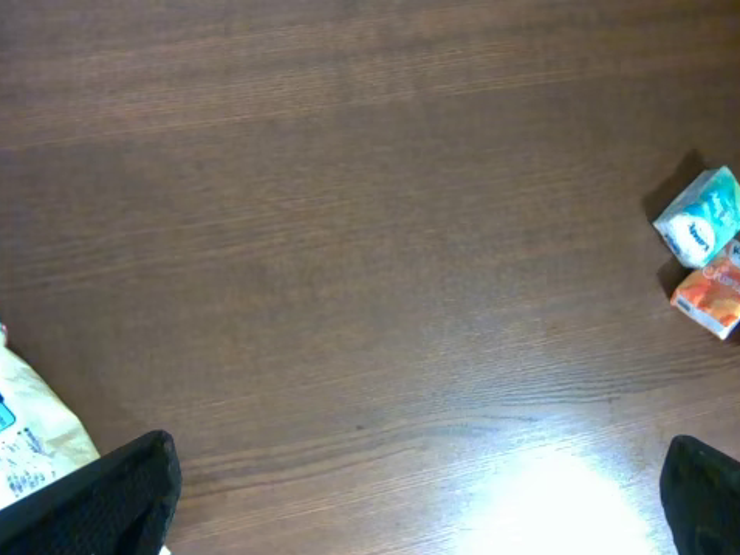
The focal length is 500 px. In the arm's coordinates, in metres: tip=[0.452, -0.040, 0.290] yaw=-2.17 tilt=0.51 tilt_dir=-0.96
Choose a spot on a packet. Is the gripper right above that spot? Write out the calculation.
Packet: pixel (723, 289)
Spot straight below the gripper: (344, 340)
Error right in the image ≈ 0.310 m
Error up in the image ≈ 0.043 m
Image right, in the arm's axes = (cos(yaw), sin(yaw)) = (cos(-2.17), sin(-2.17)) = (-0.564, -0.826)
Image up, in the arm's axes = (-sin(yaw), cos(yaw)) = (0.826, -0.564)
Move = error right × image right + error up × image up = 0.310 × (-0.564, -0.826) + 0.043 × (0.826, -0.564) = (-0.139, -0.280) m
Goal = tip + move = (0.452, -0.040) + (-0.139, -0.280) = (0.313, -0.320) m
Distance to move = √((-0.139)² + (-0.280)²) = 0.313 m
Lined up (within 0.02 m)? 0.313 ≥ 0.02, so no
